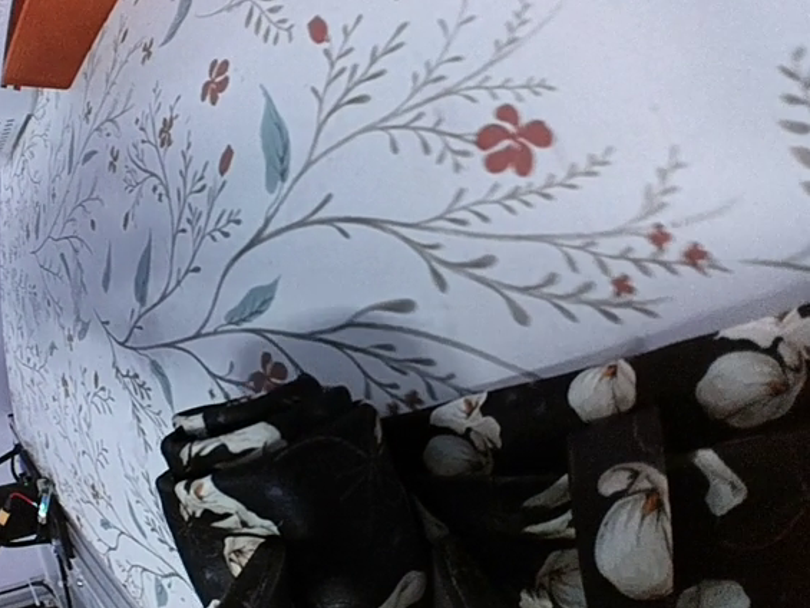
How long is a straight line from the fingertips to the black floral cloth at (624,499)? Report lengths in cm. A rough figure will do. 6 cm from the fingertips.
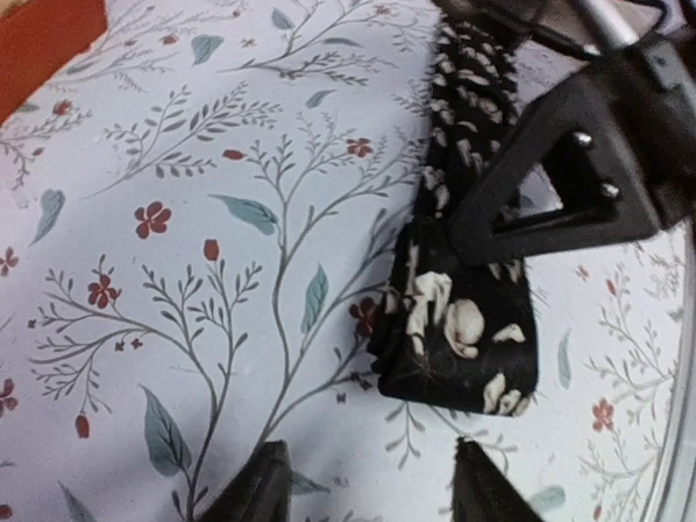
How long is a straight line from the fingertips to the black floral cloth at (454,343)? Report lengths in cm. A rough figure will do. 5 cm from the fingertips.
